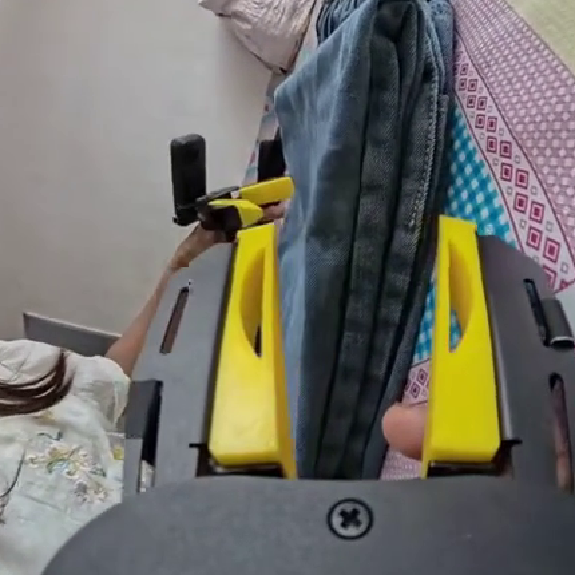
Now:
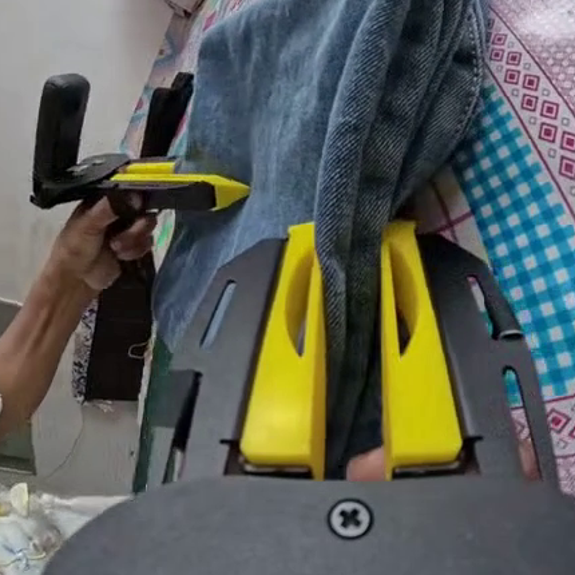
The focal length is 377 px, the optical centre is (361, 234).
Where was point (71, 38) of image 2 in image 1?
[182, 105]
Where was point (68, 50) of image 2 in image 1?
[181, 116]
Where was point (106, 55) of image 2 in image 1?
[214, 117]
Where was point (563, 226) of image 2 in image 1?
[494, 193]
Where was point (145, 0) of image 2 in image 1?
[243, 64]
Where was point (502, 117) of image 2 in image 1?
[459, 119]
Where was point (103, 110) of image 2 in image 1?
[221, 166]
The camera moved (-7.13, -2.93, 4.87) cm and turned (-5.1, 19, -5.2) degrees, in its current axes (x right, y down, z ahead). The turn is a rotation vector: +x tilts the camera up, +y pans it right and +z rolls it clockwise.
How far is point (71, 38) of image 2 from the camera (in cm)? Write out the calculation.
Match in image 1: (182, 105)
Lens distortion: too large to triangulate
Depth by eye ~ 147.5 cm
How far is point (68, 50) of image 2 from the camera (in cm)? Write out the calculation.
Match in image 1: (181, 116)
Lens distortion: too large to triangulate
Depth by eye ~ 149.4 cm
